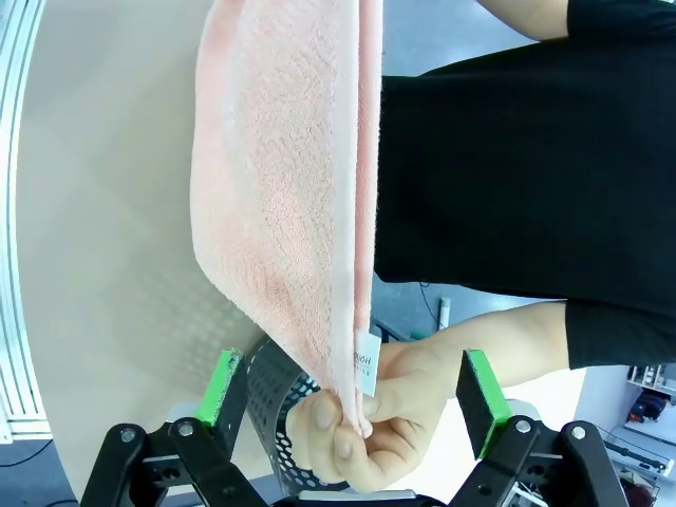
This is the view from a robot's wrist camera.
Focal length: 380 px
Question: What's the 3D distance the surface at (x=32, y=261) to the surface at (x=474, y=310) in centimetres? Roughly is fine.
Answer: The distance of the surface at (x=32, y=261) from the surface at (x=474, y=310) is about 233 cm.

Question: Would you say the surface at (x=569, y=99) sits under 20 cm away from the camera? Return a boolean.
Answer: False

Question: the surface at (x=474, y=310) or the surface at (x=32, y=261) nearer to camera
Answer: Of the surface at (x=474, y=310) and the surface at (x=32, y=261), the shallower in depth is the surface at (x=32, y=261).

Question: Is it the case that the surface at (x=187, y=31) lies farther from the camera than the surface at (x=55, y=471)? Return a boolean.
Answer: False

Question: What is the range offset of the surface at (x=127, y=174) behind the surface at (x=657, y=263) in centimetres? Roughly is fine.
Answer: Compared with the surface at (x=657, y=263), the surface at (x=127, y=174) is farther from the lens by 15 cm.

